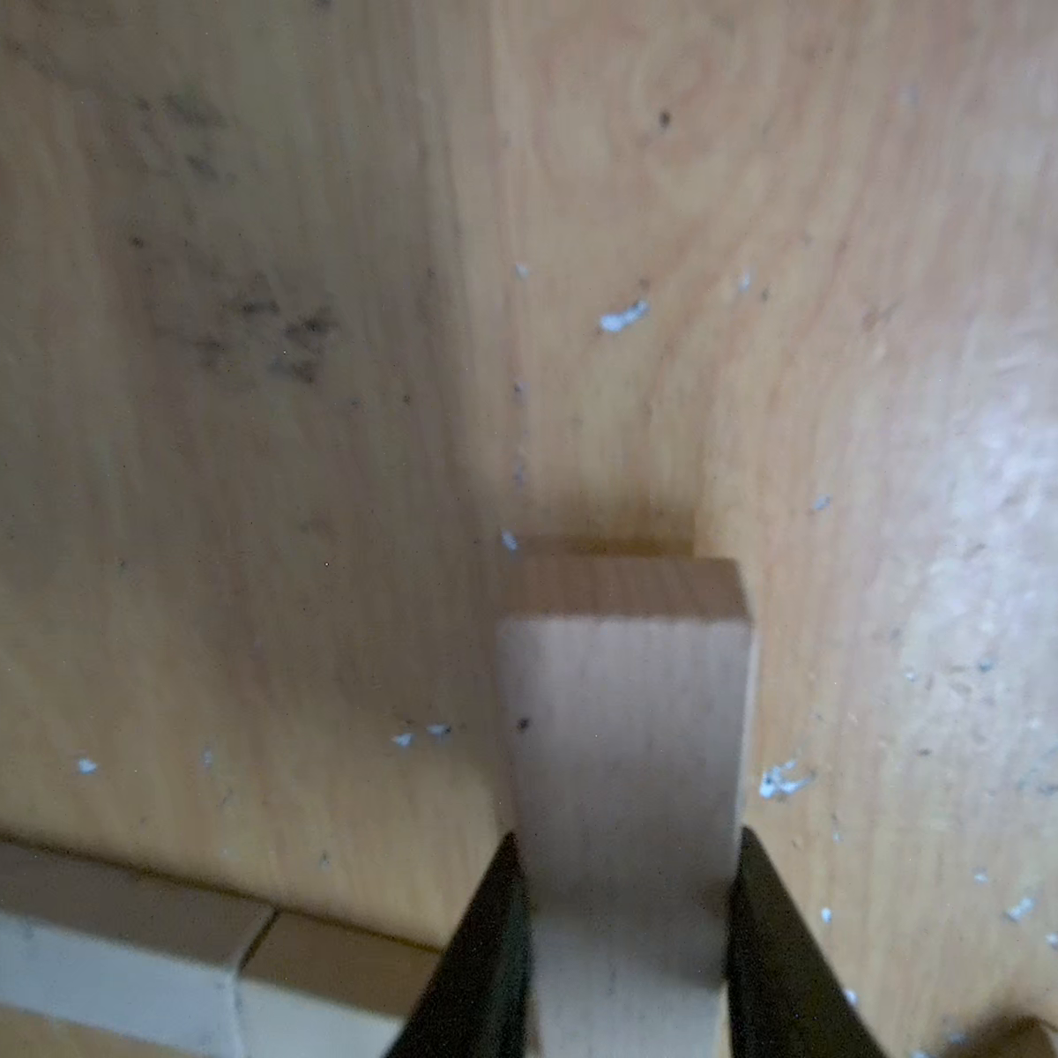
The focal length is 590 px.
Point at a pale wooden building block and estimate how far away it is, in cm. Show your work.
Position in the image: (99, 945)
Endpoints: (27, 1009), (64, 856)
Span in pixels = √((64 - 27)² + (1009 - 856)²) = 157 px
True span ≈ 3.2 cm
Depth = focal length × true span / span in pixels = 590 × 3.2 / 157 = 12.0 cm
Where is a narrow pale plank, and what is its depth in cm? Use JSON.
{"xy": [628, 637], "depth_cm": 6.6}
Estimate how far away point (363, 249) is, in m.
0.078
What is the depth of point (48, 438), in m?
0.095
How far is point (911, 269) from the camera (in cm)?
7.1
